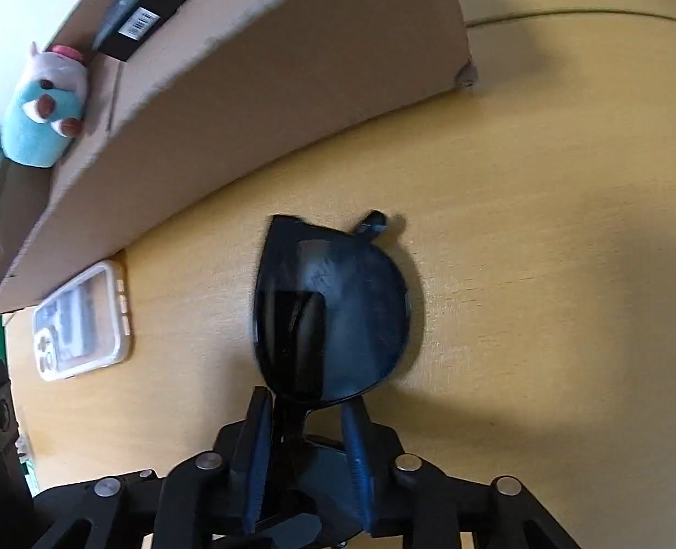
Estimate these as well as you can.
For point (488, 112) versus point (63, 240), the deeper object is point (63, 240).
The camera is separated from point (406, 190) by 119 millimeters.
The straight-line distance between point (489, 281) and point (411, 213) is 36 millimeters.
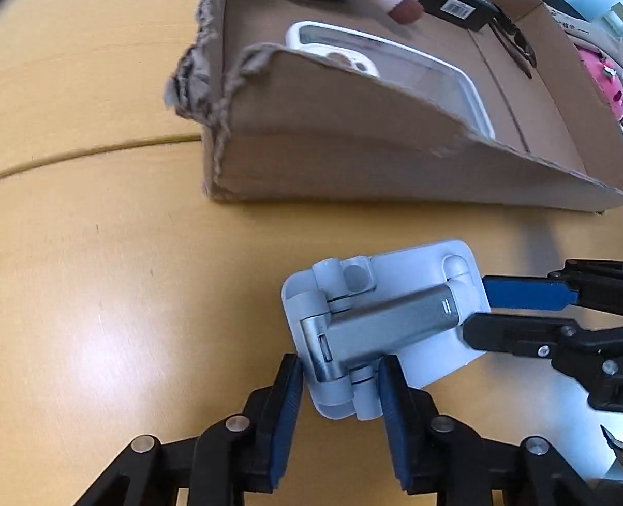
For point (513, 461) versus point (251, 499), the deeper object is point (251, 499).
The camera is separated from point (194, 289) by 119 millimeters.
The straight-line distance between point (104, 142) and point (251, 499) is 169 millimeters.
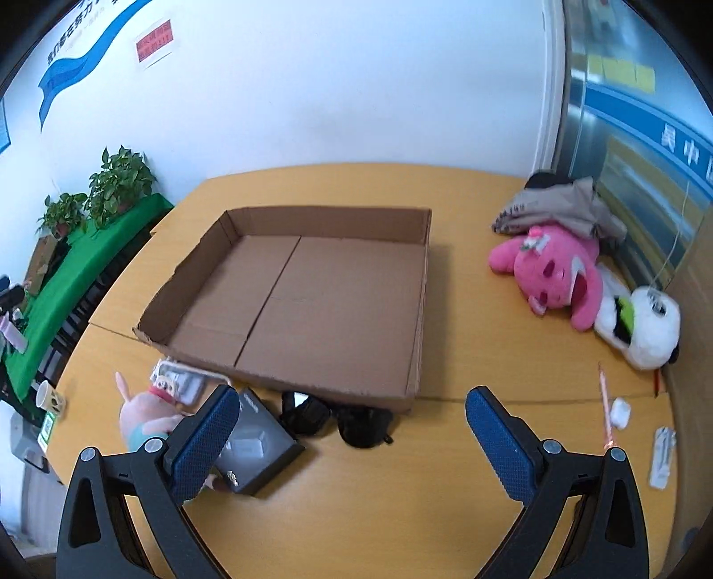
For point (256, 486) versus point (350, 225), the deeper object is point (350, 225).
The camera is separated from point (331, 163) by 915 millimeters.
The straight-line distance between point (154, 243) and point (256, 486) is 832 millimeters.
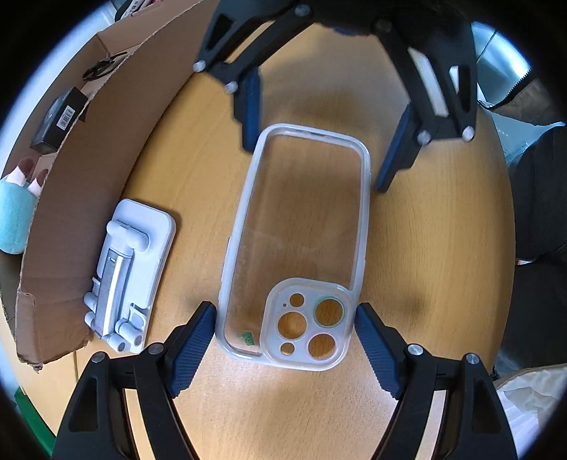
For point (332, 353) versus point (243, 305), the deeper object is point (243, 305).
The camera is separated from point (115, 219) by 137 millimeters.
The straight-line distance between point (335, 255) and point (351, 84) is 161 millimeters.
